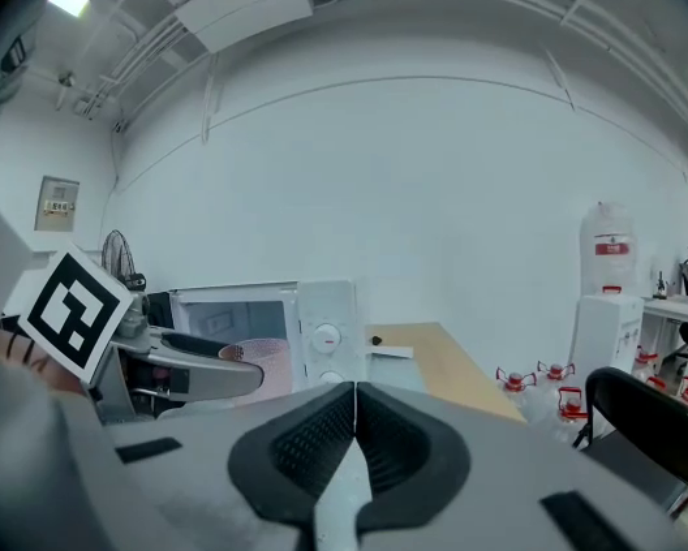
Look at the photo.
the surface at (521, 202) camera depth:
28.5 inches
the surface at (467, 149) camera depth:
30.6 inches
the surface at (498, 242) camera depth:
30.0 inches
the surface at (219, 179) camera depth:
41.8 inches
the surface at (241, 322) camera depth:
23.6 inches
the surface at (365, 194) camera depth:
35.1 inches
